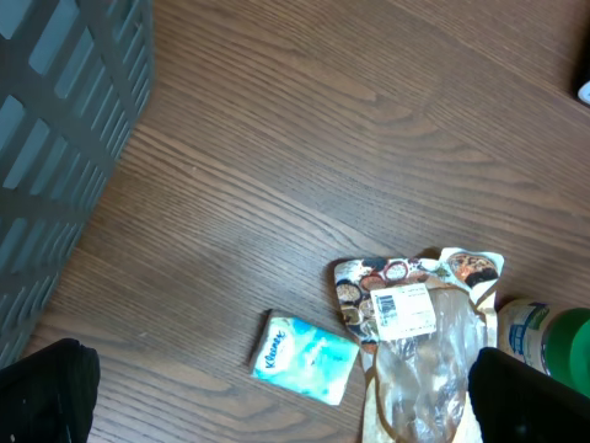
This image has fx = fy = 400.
Prompt: If the camera panned right, would the green-lidded jar at column 579, row 343's distance from the centre of the view grow?
A: no B: yes
Response: A

Prompt: Would a right-to-left scan of this photo reach the green-lidded jar at column 579, row 343 before the glossy teal tissue pack at column 304, row 357?
A: no B: yes
Response: B

Prompt: Which way, right or left, should you tell someone standing behind the camera and facing the same way to turn so the grey basket at column 20, row 75 is straight ahead?
A: right B: left
Response: B

